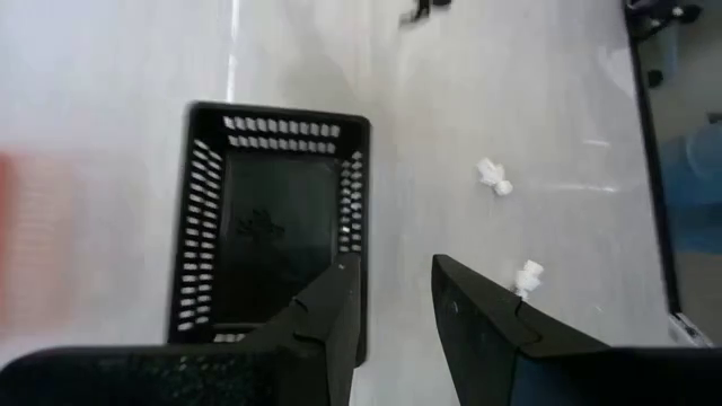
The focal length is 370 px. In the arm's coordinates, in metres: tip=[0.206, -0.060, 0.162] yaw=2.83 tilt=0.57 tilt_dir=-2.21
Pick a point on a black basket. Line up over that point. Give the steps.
Black basket: pixel (269, 133)
Spot straight below the gripper: (333, 274)
Error right in the image: about -0.048 m
Error up in the image: about 0.094 m
Image right, in the arm's axes = (cos(yaw), sin(yaw)) = (cos(2.83), sin(2.83)) = (-0.952, 0.307)
Image up, in the arm's axes = (-sin(yaw), cos(yaw)) = (-0.307, -0.952)
Move = error right * image right + error up * image up = -0.048 * (-0.952, 0.307) + 0.094 * (-0.307, -0.952) = (0.017, -0.104) m
Target = tip + move = (0.206, -0.060) + (0.017, -0.104) = (0.223, -0.164) m
Length of the move = sqrt(0.017^2 + (-0.104)^2) = 0.105 m
Lined up already (within 0.02 m)? 0.105 >= 0.02, so no
